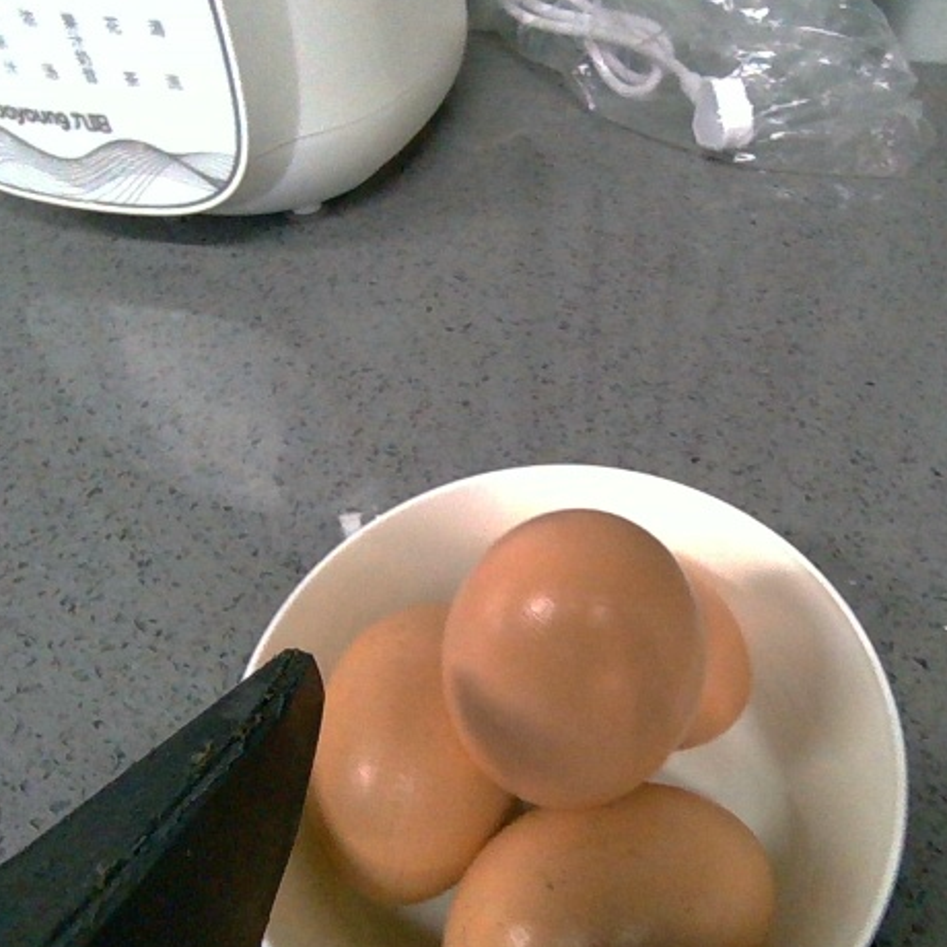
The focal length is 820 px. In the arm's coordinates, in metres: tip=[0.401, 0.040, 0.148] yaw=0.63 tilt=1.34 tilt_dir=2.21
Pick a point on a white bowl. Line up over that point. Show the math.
White bowl: at (808, 766)
Where the gripper would land: (626, 809)
Offset right in the picture ≈ 0.037 m
Offset up in the picture ≈ 0.021 m
Picture right, in the arm's axes = (cos(yaw), sin(yaw)) = (cos(0.63), sin(0.63)) = (0.808, 0.589)
Picture up, in the arm's axes = (-sin(yaw), cos(yaw)) = (-0.589, 0.808)
Move = offset right · picture right + offset up · picture up = 0.037 · (0.808, 0.589) + 0.021 · (-0.589, 0.808) = (0.018, 0.039) m
Goal = tip + move = (0.401, 0.040) + (0.018, 0.039) = (0.419, 0.079) m
Distance to move = √(0.018² + 0.039²) = 0.043 m
Already lined up (within 0.02 m)? 0.043 ≥ 0.02, so no
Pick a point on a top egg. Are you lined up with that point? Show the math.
Top egg: at (575, 645)
Where the gripper would land: (626, 809)
Offset right in the picture ≈ -0.008 m
Offset up in the picture ≈ 0.012 m
Picture right, in the arm's axes = (cos(yaw), sin(yaw)) = (cos(0.63), sin(0.63)) = (0.808, 0.589)
Picture up, in the arm's axes = (-sin(yaw), cos(yaw)) = (-0.589, 0.808)
Move = offset right · picture right + offset up · picture up = -0.008 · (0.808, 0.589) + 0.012 · (-0.589, 0.808) = (-0.014, 0.005) m
Goal = tip + move = (0.401, 0.040) + (-0.014, 0.005) = (0.387, 0.045) m
Distance to move = √((-0.014)² + 0.005²) = 0.015 m
Lined up (within 0.02 m)? 0.015 < 0.02, so yes
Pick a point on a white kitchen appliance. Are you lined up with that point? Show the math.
White kitchen appliance: at (153, 99)
Where the gripper would land: (626, 809)
Offset right in the picture ≈ -0.151 m
Offset up in the picture ≈ 0.230 m
Picture right, in the arm's axes = (cos(yaw), sin(yaw)) = (cos(0.63), sin(0.63)) = (0.808, 0.589)
Picture up, in the arm's axes = (-sin(yaw), cos(yaw)) = (-0.589, 0.808)
Move = offset right · picture right + offset up · picture up = -0.151 · (0.808, 0.589) + 0.230 · (-0.589, 0.808) = (-0.257, 0.097) m
Goal = tip + move = (0.401, 0.040) + (-0.257, 0.097) = (0.144, 0.137) m
Distance to move = √((-0.257)² + 0.097²) = 0.275 m
Lined up (within 0.02 m)? 0.275 ≥ 0.02, so no
